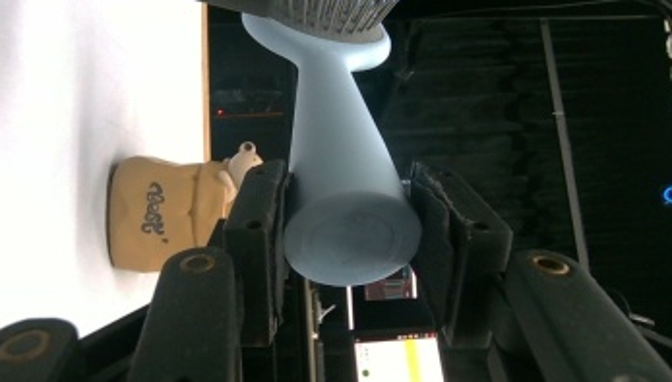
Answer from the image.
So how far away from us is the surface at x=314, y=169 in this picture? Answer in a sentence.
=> Seen from the camera, the surface at x=314, y=169 lies at a depth of 3.6 in.
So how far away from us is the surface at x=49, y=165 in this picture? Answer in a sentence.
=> Seen from the camera, the surface at x=49, y=165 lies at a depth of 8.1 in.
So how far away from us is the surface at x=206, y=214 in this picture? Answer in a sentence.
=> Seen from the camera, the surface at x=206, y=214 lies at a depth of 10.2 in.
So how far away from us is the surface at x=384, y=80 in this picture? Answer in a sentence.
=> Seen from the camera, the surface at x=384, y=80 lies at a depth of 84.7 in.
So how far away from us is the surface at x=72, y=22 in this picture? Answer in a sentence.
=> Seen from the camera, the surface at x=72, y=22 lies at a depth of 9.2 in.
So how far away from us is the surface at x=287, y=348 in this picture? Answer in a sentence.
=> Seen from the camera, the surface at x=287, y=348 lies at a depth of 68.1 in.
